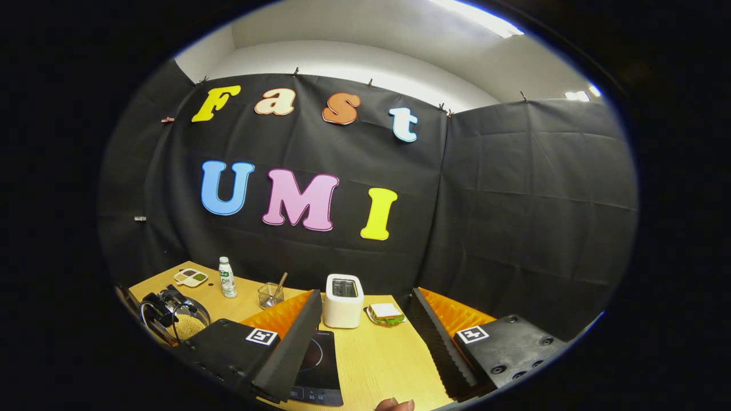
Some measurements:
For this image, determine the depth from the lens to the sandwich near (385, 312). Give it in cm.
57.8 centimeters
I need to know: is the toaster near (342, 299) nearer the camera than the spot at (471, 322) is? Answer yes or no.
no
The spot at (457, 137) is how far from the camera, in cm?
107.9 centimeters
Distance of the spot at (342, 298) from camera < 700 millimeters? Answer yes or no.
yes
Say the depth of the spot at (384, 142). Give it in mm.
1006 millimeters
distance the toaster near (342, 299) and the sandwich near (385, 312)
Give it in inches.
7.8 inches
